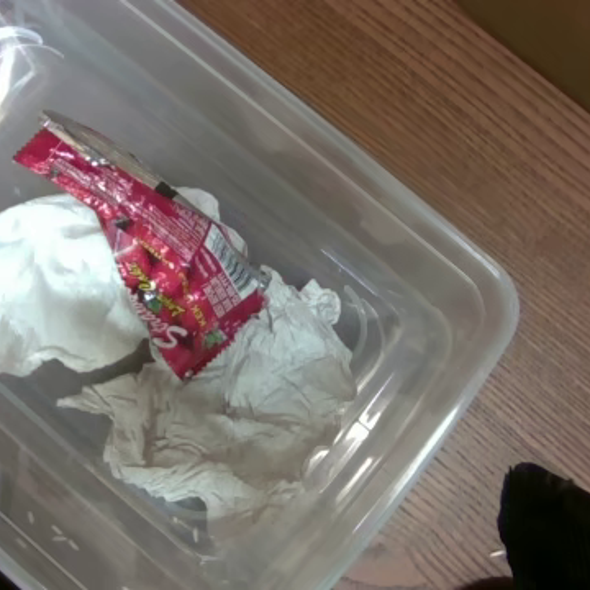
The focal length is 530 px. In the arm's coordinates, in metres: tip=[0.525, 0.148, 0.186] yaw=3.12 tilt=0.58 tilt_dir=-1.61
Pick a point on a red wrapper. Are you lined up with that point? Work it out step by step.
Red wrapper: at (190, 279)
Going straight down, the gripper lands at: (241, 408)
Error right in the picture ≈ -0.024 m
Error up in the picture ≈ 0.060 m
Picture right, in the arm's axes = (cos(yaw), sin(yaw)) = (cos(3.12), sin(3.12)) = (-1.000, 0.022)
Picture up, in the arm's axes = (-sin(yaw), cos(yaw)) = (-0.022, -1.000)
Move = error right · picture right + error up · picture up = -0.024 · (-1.000, 0.022) + 0.060 · (-0.022, -1.000) = (0.023, -0.061) m
Goal = tip + move = (0.525, 0.148) + (0.023, -0.061) = (0.548, 0.087) m
Length of the move = √(0.023² + (-0.061)²) = 0.065 m
Lined up (within 0.02 m)? 0.065 ≥ 0.02, so no
